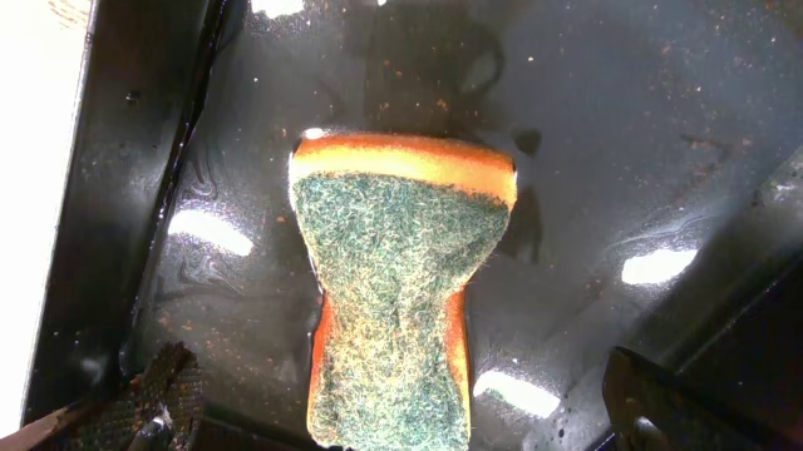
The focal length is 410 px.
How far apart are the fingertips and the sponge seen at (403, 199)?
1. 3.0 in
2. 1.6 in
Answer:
2
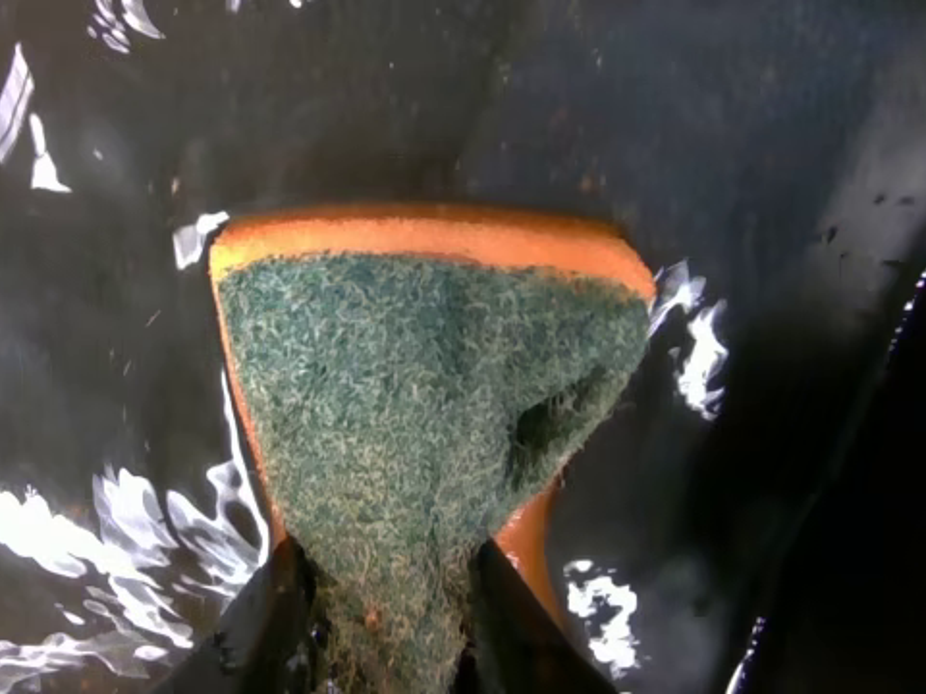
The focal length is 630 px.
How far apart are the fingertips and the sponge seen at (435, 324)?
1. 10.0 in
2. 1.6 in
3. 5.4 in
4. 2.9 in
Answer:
2
